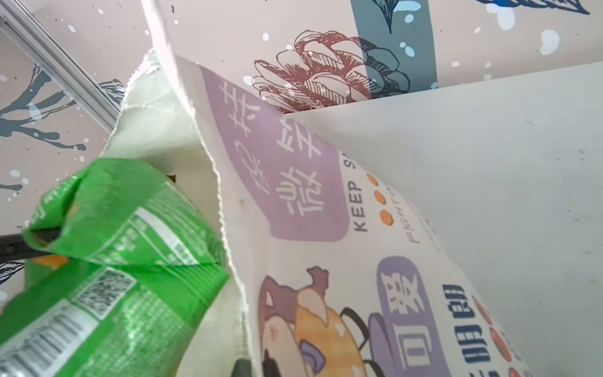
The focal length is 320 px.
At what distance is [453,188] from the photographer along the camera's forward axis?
371mm

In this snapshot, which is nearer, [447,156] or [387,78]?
[447,156]

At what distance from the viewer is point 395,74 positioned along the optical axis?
478mm

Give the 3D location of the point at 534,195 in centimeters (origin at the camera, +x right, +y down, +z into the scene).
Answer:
(21.7, 0.6, 33.9)

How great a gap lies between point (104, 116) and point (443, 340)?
2.440ft

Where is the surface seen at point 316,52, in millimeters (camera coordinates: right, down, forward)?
(20, -186, 478)

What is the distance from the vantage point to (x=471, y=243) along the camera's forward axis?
33.2 cm

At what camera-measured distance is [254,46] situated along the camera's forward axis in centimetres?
49.3

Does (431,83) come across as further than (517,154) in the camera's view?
Yes

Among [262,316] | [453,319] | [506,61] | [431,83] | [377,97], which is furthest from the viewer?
[377,97]

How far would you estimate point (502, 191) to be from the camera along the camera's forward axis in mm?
351

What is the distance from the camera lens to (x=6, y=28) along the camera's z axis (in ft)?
1.641

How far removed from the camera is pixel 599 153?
34.1cm

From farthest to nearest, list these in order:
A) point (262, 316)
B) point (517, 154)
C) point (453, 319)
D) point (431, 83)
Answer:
point (431, 83), point (517, 154), point (453, 319), point (262, 316)

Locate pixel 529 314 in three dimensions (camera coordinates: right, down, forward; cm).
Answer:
(18.1, 9.5, 28.6)

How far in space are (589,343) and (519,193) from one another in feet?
0.422

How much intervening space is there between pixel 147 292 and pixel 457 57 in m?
0.460

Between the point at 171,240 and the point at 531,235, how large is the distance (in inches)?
12.82

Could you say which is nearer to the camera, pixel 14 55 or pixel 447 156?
pixel 447 156

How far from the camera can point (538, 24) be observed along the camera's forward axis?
1.309 feet

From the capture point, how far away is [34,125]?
1.790 ft

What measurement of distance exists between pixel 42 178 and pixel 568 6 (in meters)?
0.816

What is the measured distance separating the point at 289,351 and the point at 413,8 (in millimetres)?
423
